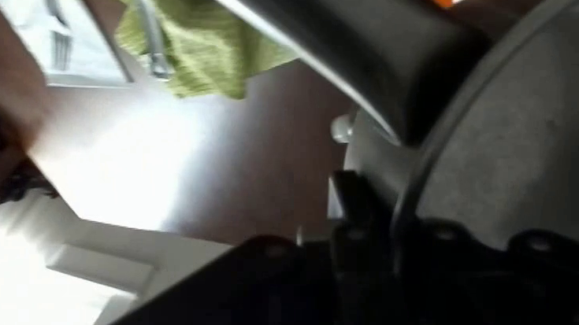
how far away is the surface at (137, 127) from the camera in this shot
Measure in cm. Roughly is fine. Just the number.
80
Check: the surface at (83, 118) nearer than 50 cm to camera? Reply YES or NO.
NO
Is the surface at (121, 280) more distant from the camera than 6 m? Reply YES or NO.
NO
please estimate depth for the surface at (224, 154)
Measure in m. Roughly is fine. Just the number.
0.78
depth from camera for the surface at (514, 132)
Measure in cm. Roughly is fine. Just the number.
21
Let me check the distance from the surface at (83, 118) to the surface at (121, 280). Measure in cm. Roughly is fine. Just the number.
179
